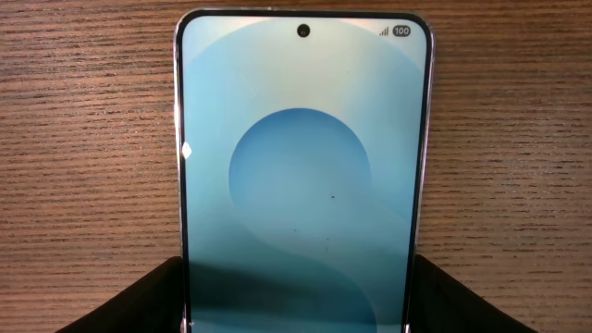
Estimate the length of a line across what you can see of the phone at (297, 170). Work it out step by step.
Actual span ≈ 7.0 cm
Endpoints: (178, 170), (422, 170)
Span in the image = 422 − 178 = 244 px
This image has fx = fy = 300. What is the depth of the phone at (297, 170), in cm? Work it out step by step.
Depth = focal length × actual span / span in the image = 300 × 7.0 / 244 = 8.6 cm
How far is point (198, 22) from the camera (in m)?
0.080
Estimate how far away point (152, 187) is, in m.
0.097
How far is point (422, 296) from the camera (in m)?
0.081
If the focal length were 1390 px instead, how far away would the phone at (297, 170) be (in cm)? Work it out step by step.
Depth = focal length × actual span / span in the image = 1390 × 7.0 / 244 = 39.9 cm
